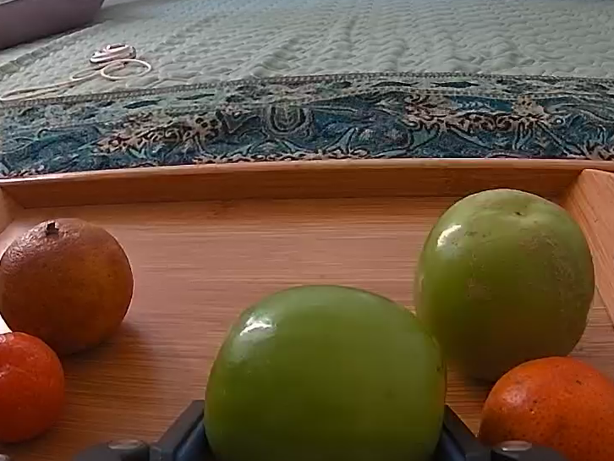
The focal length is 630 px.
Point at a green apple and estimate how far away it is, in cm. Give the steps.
Pixel: (326, 386)
Endpoints: (206, 388), (440, 424)
Apparent size = √((440 - 206)² + (424 - 388)²) = 237 px
Physical size ≈ 4.5 cm
Depth = focal length × physical size / apparent size = 630 × 4.5 / 237 = 12.0 cm
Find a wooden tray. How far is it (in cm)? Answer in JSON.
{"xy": [209, 237], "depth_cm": 29.4}
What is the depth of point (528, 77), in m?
0.529
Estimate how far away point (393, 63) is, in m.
0.602
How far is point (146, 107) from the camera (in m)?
0.532
